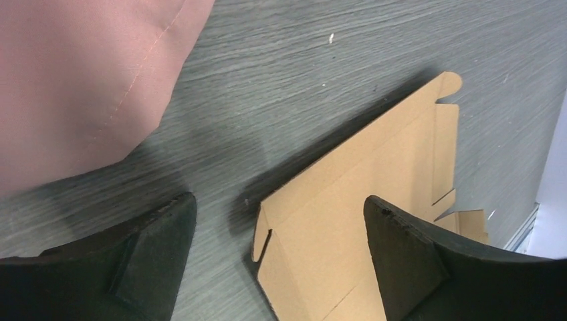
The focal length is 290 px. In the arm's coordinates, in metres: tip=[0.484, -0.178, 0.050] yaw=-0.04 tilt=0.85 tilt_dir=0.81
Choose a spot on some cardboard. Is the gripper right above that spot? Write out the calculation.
Cardboard: at (392, 163)
Spot straight below the gripper: (251, 182)
Error right in the picture ≈ 0.143 m
Error up in the picture ≈ -0.013 m (measured parallel to the ground, though from here the point appears above the landing spot)
Picture right, in the arm's axes = (cos(yaw), sin(yaw)) = (cos(-0.04), sin(-0.04)) = (0.999, -0.040)
Picture up, in the arm's axes = (-sin(yaw), cos(yaw)) = (0.040, 0.999)
Move = error right · picture right + error up · picture up = 0.143 · (0.999, -0.040) + (-0.013) · (0.040, 0.999) = (0.142, -0.019) m
New position = tip + move = (0.484, -0.178) + (0.142, -0.019) = (0.626, -0.197) m
Length of the move = √(0.142² + (-0.019)²) = 0.143 m
Lined up (within 0.02 m)? 0.143 ≥ 0.02, so no
